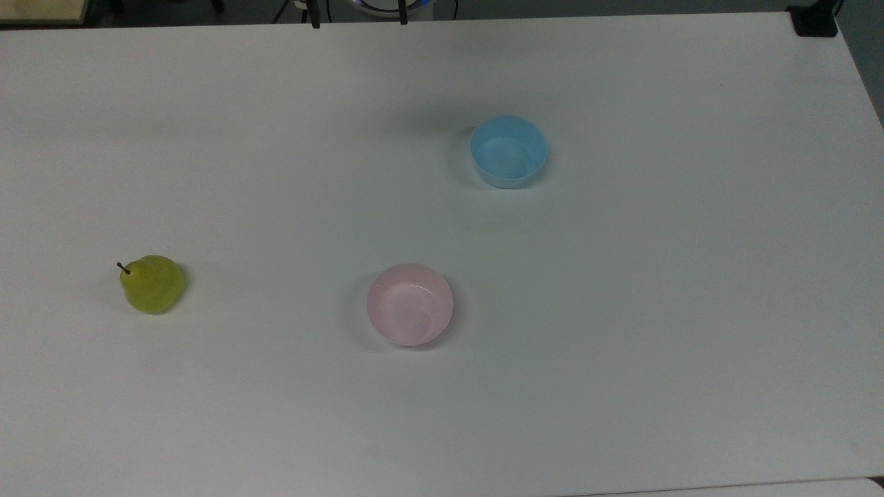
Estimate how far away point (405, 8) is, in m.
0.64
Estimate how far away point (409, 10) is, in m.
0.64
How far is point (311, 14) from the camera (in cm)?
63.3
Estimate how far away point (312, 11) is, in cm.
62.9
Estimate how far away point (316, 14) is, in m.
0.64
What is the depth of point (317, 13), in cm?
64.3
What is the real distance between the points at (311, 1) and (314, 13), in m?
0.01
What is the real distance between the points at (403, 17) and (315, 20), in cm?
9.1
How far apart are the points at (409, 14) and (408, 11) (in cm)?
0.3
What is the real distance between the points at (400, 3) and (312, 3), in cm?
8.9
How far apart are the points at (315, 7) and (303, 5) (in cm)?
1.6
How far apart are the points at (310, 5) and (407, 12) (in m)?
0.10
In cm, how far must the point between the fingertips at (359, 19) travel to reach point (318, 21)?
4.3
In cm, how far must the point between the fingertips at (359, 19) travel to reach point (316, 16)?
4.5
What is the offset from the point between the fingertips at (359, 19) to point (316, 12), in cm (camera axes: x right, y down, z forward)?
-4.3, -0.4, -1.1
